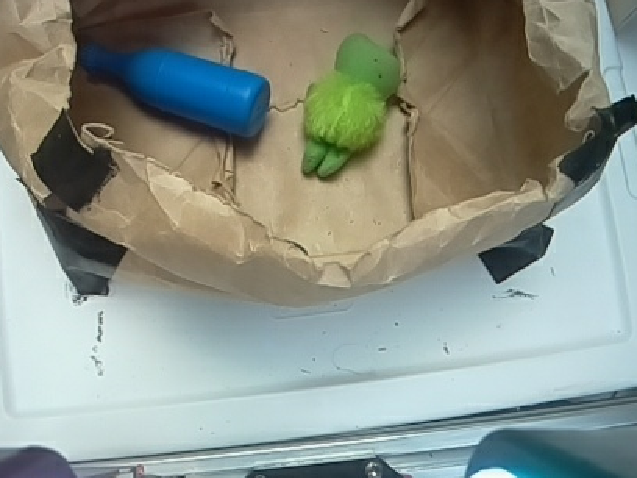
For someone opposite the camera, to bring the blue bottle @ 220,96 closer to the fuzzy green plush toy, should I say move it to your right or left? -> Left.
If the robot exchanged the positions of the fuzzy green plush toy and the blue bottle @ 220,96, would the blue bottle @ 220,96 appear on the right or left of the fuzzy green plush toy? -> Right.
